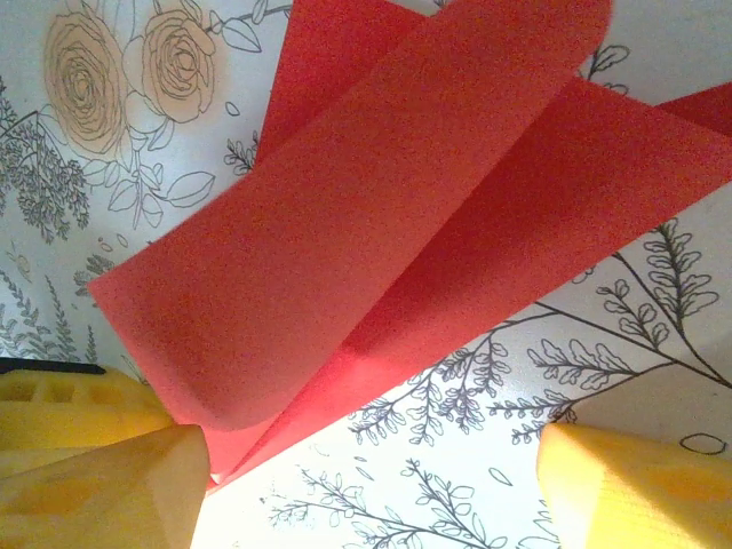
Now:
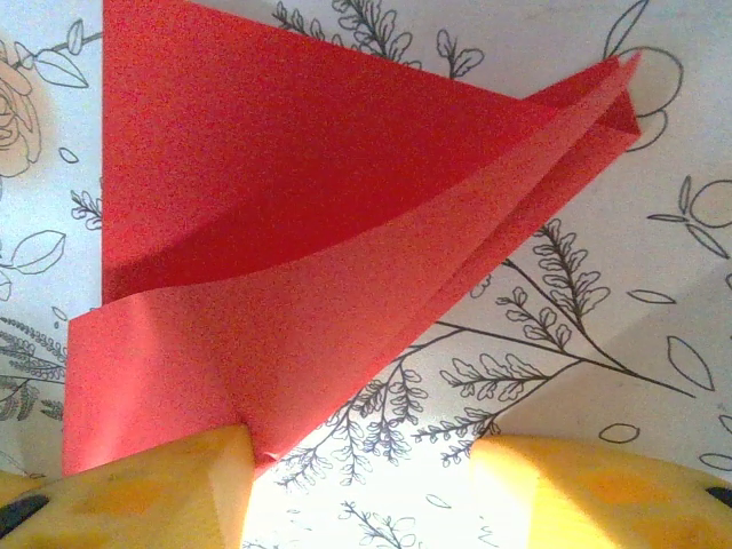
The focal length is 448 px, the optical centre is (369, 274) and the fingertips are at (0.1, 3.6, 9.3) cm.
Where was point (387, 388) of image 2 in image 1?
[472, 357]
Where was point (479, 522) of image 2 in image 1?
[538, 505]
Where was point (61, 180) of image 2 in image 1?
[221, 129]
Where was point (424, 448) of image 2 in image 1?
[497, 422]
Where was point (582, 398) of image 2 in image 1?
[668, 400]
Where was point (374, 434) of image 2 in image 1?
[451, 399]
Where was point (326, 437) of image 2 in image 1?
[405, 394]
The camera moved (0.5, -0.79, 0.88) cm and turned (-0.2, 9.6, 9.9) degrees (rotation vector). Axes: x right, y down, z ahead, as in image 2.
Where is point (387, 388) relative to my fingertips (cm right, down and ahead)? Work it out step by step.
In image 1: (472, 357)
Lens distortion: small
Corrected for the turn = (472, 357) rotated by (0.2, -9.6, -9.9) degrees = (408, 341)
Shift in y = 341 − 388 = -47 px
Pixels from centre = 341 − 274 = 67 px
Depth = (focal length × move down − pixels from centre × move ahead) / shift = (448 × (-0.79) − 67 × 0.88) / (-47) = (-353.92 − 58.96) / (-47) = -412.88 / (-47) = 8.8 cm
Right of the camera = (x − centre x) × depth / focal length = (387 − 369) × 8.8 / 448 = 0.4 cm
Down from the camera = (y − centre y) × depth / focal length = (388 − 274) × 8.8 / 448 = 2.2 cm
From the fingertips = (right, down, depth) − fingertips = (0.4, 2.2, 8.8) − (0.1, 3.6, 9.3) = (0.3, -1.4, -0.5) cm
Would the fingertips close on that exact spot? maybe
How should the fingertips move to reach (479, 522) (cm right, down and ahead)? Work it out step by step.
In image 1: (538, 505)
Lens distortion: small
Corrected for the turn = (538, 505) rotated by (0.2, -9.6, -9.9) degrees = (491, 466)
Shift in y = 466 − 522 = -56 px
Pixels from centre = 466 − 274 = 192 px
Depth = (focal length × move down − pixels from centre × move ahead) / shift = (448 × (-0.79) − 192 × 0.88) / (-56) = (-353.92 − 168.96) / (-56) = -522.88 / (-56) = 9.3 cm
Right of the camera = (x − centre x) × depth / focal length = (479 − 369) × 9.3 / 448 = 2.3 cm
Down from the camera = (y − centre y) × depth / focal length = (522 − 274) × 9.3 / 448 = 5.1 cm
From the fingertips = (right, down, depth) − fingertips = (2.3, 5.1, 9.3) − (0.1, 3.6, 9.3) = (2.2, 1.5, 0.0) cm
Would the fingertips close on that exact spot? maybe
